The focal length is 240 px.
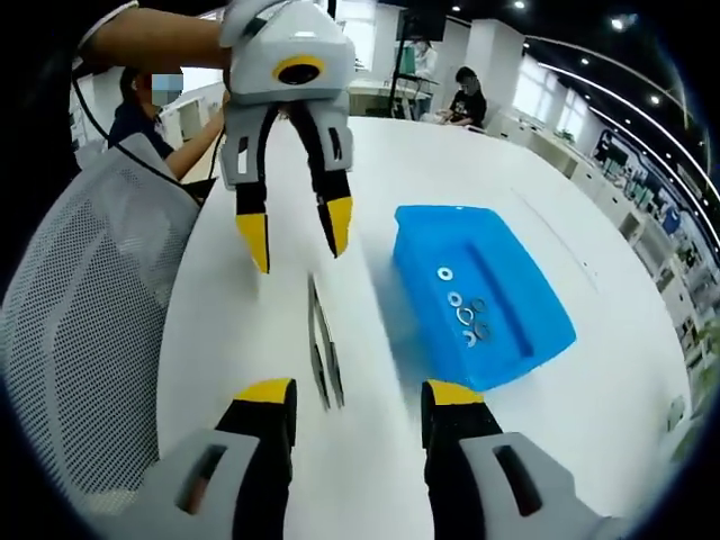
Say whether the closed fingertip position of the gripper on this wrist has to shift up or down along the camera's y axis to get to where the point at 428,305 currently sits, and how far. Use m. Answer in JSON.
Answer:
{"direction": "up", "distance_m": 0.040}

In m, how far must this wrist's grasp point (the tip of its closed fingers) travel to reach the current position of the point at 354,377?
0.037

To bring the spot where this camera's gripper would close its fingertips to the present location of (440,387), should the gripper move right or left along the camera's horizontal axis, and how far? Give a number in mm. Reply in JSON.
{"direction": "right", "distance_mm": 31}

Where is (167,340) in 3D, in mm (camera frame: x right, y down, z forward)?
(-174, 58, 153)

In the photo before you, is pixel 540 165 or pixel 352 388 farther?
pixel 540 165

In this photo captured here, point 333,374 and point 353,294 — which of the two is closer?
point 333,374

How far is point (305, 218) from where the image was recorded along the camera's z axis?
0.270 meters

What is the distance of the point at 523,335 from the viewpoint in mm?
184

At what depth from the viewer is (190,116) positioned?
2370 mm

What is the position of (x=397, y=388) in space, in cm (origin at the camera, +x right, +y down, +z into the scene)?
(2.6, 8.2, 15.6)

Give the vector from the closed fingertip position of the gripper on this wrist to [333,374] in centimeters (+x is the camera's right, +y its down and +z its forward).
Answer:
(-2.5, 1.0, 3.5)

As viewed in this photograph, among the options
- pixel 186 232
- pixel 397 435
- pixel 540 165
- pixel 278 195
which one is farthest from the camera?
pixel 540 165

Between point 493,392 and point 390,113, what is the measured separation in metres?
2.223

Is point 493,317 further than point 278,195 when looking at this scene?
No

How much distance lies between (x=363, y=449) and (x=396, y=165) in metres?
0.416

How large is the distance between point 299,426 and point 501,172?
2.020 feet

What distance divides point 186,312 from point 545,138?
3.284 m

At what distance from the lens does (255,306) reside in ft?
0.621

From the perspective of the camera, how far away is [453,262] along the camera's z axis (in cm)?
24.0

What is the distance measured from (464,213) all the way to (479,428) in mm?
207

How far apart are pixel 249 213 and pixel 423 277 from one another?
0.439ft

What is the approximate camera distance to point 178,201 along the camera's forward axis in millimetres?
231

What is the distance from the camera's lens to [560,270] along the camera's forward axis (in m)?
0.262

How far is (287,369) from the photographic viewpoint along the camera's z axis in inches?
6.23

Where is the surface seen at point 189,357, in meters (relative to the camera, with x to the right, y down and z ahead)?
(-0.142, 0.067, 0.149)

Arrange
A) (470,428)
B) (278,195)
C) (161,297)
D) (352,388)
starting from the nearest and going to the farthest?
(470,428) < (352,388) < (161,297) < (278,195)

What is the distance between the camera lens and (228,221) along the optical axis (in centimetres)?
26.0
